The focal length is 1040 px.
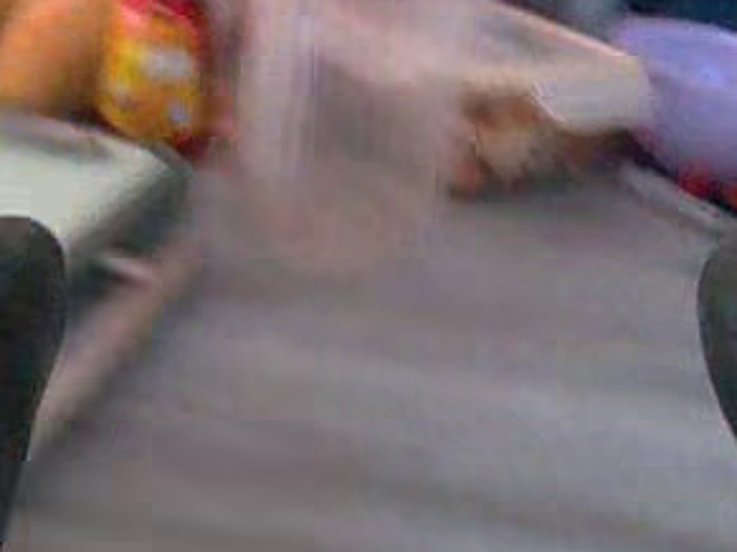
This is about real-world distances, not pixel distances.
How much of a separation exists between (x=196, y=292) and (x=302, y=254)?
0.049 meters

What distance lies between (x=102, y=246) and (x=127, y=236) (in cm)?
2.0

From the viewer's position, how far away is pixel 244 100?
404 mm

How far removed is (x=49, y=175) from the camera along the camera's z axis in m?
0.397

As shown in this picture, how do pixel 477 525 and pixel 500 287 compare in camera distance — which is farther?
pixel 500 287

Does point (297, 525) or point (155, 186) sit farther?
point (155, 186)

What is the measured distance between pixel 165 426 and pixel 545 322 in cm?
16.4

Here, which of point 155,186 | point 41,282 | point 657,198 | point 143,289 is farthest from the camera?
point 657,198

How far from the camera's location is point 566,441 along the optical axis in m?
0.337

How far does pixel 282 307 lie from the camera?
14.87 inches

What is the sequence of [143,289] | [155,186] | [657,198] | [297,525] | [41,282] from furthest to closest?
[657,198] → [155,186] → [143,289] → [297,525] → [41,282]

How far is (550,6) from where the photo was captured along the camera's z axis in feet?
2.241

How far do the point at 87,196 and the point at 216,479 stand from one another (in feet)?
0.477

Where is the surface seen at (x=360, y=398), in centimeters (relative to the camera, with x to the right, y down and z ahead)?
(-0.3, 4.0, 33.7)

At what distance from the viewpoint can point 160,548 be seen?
0.865 ft

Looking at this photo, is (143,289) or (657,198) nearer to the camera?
(143,289)

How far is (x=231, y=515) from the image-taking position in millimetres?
280

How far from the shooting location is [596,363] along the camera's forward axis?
383 millimetres

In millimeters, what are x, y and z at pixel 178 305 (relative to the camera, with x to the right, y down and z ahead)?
(-68, 10, 366)

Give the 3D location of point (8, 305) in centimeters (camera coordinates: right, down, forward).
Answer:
(-2.9, 0.2, 8.2)

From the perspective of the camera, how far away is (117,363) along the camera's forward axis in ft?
1.080

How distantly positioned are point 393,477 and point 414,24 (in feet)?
0.542

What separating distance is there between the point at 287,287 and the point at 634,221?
20.1 cm
